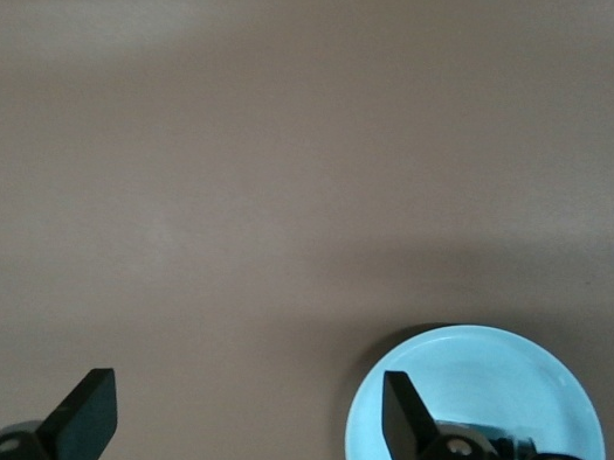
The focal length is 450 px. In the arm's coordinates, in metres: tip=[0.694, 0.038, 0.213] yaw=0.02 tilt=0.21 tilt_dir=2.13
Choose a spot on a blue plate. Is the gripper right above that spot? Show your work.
Blue plate: pixel (477, 376)
Where the gripper would land: (294, 322)
Offset right in the picture ≈ 0.144 m
Offset up in the picture ≈ -0.043 m
Picture right, in the arm's axes = (cos(yaw), sin(yaw)) = (cos(0.02), sin(0.02)) = (1.000, 0.020)
Picture up, in the arm's axes = (-sin(yaw), cos(yaw)) = (-0.020, 1.000)
Move = offset right × picture right + offset up × picture up = 0.144 × (1.000, 0.020) + (-0.043) × (-0.020, 1.000) = (0.145, -0.040) m
Goal = tip + move = (0.694, 0.038) + (0.145, -0.040) = (0.839, -0.002) m
Distance to move = √(0.145² + (-0.040)²) = 0.150 m
Lined up (within 0.02 m)? 0.150 ≥ 0.02, so no
